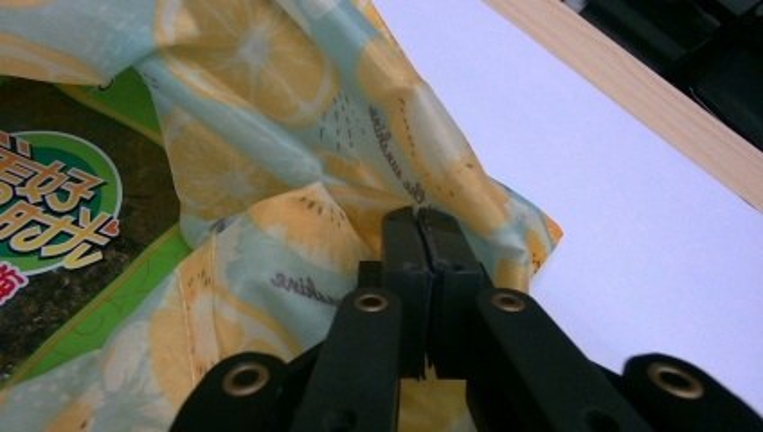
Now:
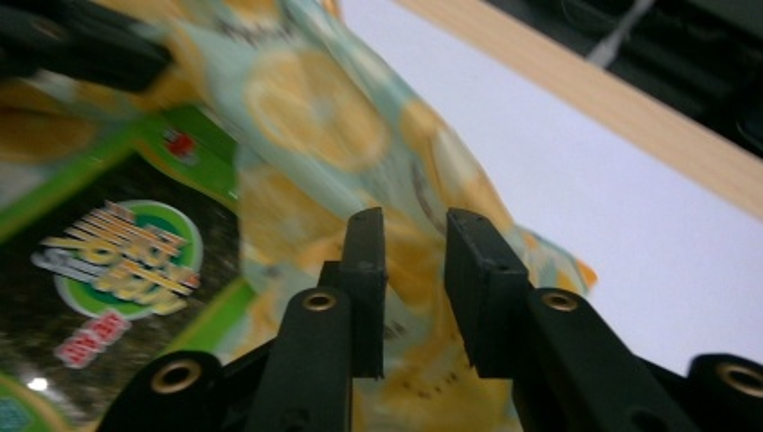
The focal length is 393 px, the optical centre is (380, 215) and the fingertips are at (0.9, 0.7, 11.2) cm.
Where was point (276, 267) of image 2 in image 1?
[220, 221]
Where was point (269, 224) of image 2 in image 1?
[206, 176]
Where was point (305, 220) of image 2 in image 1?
[250, 173]
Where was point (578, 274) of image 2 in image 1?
[546, 230]
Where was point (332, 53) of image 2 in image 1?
out of view
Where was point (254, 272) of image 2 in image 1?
[192, 225]
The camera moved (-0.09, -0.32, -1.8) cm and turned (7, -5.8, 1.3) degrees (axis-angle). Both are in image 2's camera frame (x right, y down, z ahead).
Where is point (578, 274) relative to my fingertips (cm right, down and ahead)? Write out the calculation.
Same point in image 1: (546, 230)
Lens distortion: small
With the camera's turn undone = (546, 230) rotated by (-7, 5.8, -1.3) degrees = (598, 276)
Shift in x = 598 - 578 = 20 px
Pixels from centre = 598 - 380 = 218 px
Depth = (focal length * move right - pixels from centre * move ahead) / shift = (393 * (-0.09) - 218 * (-1.8)) / 20 = (-35.37 - (-392.4)) / 20 = 357.03 / 20 = 17.9 cm
Right of the camera = (x - centre x) * depth / focal length = (578 - 380) * 17.9 / 393 = 9.0 cm
Down from the camera = (y - centre y) * depth / focal length = (274 - 215) * 17.9 / 393 = 2.7 cm
From the fingertips = (right, down, depth) - fingertips = (9.0, 2.7, 17.9) - (0.9, 0.7, 11.2) = (8.1, 2.0, 6.7) cm
Would closing now pinch that exact spot? no
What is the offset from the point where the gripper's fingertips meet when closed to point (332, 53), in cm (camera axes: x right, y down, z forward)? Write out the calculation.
Same point in image 1: out of view, so can't triangulate
Depth by eye ~ 14.4 cm
Right of the camera = (x - centre x) * depth / focal length = (332 - 380) * 14.4 / 393 = -1.8 cm
Down from the camera = (y - centre y) * depth / focal length = (53 - 215) * 14.4 / 393 = -5.9 cm
From the fingertips = (right, down, depth) - fingertips = (-1.8, -5.9, 14.4) - (0.9, 0.7, 11.2) = (-2.7, -6.6, 3.2) cm
Would closing now pinch that exact spot? no
